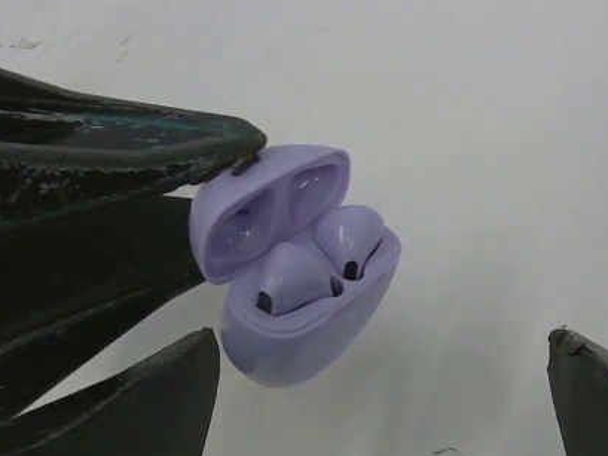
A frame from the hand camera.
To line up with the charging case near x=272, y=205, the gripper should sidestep left.
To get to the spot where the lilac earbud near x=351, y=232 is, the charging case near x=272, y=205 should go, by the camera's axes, 1.6 cm right, 0.5 cm down and 0.6 cm forward.
